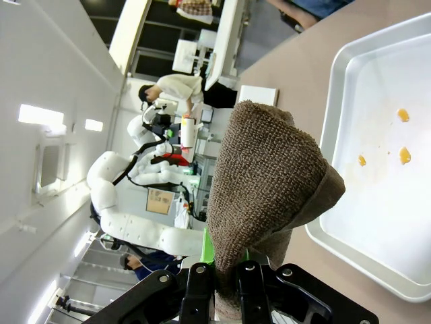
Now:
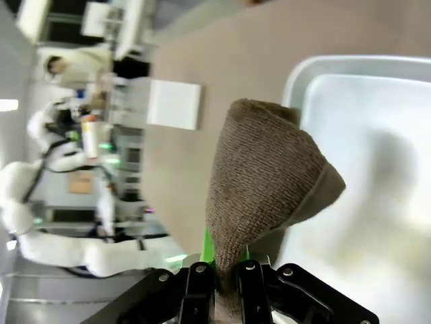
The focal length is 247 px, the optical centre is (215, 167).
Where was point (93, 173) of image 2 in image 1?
[173, 193]
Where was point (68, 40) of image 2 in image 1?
[158, 75]
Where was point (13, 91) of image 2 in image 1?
[100, 114]
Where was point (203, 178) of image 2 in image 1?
hidden
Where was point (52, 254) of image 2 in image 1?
[129, 230]
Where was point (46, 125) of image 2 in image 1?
[144, 125]
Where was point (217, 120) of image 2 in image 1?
[288, 112]
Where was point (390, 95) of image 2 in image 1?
[393, 56]
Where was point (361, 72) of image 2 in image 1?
[374, 48]
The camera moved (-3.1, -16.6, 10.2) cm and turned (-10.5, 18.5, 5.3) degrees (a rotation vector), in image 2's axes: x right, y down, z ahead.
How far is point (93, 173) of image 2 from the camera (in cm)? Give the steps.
In image 1: (173, 193)
Lens distortion: too large to triangulate
Estimated depth ≈ 281.3 cm
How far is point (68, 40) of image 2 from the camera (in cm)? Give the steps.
In image 1: (158, 75)
Lens distortion: too large to triangulate
Estimated depth ≈ 420.9 cm
